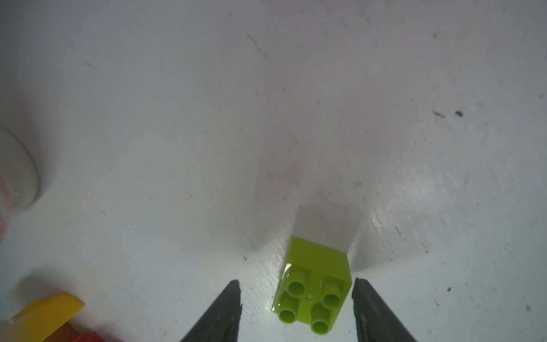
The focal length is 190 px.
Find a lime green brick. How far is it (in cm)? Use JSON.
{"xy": [314, 285], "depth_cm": 8.7}
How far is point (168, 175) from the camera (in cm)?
10.0
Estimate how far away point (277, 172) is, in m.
0.092
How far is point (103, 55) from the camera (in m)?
0.086
